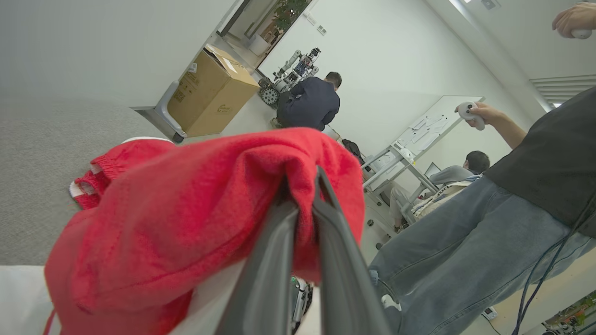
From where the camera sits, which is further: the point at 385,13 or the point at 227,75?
the point at 385,13

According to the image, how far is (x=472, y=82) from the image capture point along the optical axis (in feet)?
10.303

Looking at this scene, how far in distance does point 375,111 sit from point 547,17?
1.947 m

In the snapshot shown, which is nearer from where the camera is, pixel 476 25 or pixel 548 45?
pixel 548 45

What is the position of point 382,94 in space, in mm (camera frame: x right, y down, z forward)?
(1206, -1049, 3310)

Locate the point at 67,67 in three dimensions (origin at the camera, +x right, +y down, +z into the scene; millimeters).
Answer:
(-625, -271, 589)

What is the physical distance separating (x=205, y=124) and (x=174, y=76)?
0.935 ft

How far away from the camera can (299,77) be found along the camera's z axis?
108.93 inches

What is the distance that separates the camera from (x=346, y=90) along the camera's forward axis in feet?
10.937

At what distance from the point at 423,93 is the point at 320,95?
2.008 metres

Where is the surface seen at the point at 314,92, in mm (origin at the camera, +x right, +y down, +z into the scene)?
(147, -676, 2066)

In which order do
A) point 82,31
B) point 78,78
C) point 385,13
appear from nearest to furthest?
point 82,31
point 78,78
point 385,13

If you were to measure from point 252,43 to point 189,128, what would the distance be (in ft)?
10.917

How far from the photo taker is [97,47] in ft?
2.002

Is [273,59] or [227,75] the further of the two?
[273,59]

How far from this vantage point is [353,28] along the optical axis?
309.6cm

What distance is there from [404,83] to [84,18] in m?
3.480

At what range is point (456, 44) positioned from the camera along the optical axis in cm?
303.6

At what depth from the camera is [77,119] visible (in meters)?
0.355

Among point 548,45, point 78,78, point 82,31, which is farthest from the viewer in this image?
point 548,45

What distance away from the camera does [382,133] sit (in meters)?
3.460

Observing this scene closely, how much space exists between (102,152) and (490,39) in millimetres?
3864

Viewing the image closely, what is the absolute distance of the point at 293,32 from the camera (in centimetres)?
325.2
